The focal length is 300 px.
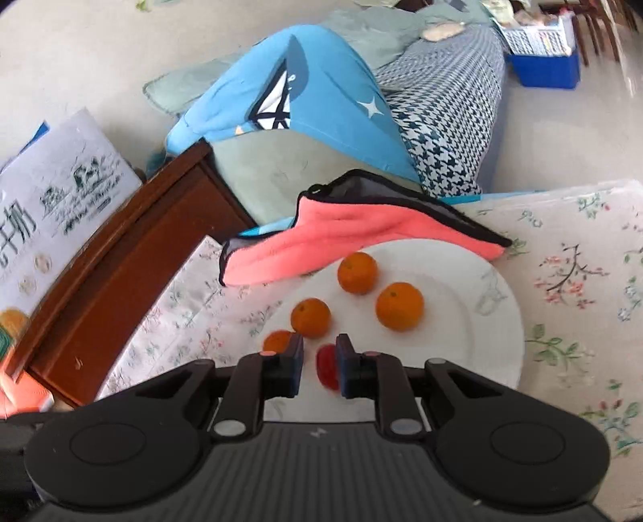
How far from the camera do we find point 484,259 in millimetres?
184

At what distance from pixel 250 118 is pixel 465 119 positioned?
1.450 ft

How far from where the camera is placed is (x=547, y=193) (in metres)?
0.204

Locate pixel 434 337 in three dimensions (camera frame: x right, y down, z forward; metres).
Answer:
(0.074, 0.043, 0.177)

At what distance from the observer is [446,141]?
36.3 cm

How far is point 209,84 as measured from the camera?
2.232ft

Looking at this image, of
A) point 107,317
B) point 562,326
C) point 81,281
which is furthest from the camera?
point 107,317

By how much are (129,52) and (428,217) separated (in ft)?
3.231

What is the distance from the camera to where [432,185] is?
0.372 meters

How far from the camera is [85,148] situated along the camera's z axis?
36.2 cm

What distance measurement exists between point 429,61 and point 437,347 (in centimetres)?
86.7

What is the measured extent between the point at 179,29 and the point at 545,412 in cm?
119.2

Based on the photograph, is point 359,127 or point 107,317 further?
point 107,317

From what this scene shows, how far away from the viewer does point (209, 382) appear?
0.082 meters

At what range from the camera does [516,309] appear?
0.472 ft

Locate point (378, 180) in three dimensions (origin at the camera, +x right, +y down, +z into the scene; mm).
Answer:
(70, -102, 325)

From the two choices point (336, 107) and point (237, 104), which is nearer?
point (336, 107)

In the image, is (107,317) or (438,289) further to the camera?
(107,317)

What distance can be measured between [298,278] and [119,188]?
0.363 meters

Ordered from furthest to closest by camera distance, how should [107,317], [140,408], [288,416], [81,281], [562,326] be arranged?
[107,317], [81,281], [288,416], [562,326], [140,408]

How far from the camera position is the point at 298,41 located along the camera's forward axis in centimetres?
24.5

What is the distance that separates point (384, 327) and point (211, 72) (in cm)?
88.7

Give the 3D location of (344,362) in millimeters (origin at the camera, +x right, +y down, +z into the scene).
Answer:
(9, 32, 99)
